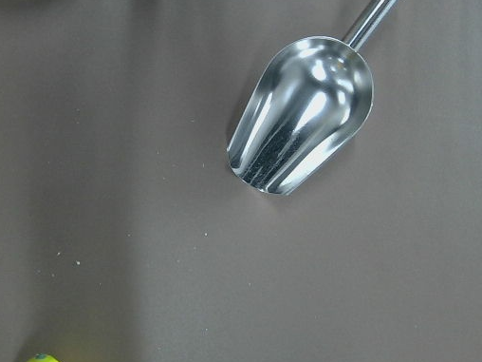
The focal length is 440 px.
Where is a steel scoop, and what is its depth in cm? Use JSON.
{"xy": [309, 104], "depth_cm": 39.1}
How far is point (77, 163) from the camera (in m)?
0.398
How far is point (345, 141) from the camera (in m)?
0.391
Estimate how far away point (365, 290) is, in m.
0.411
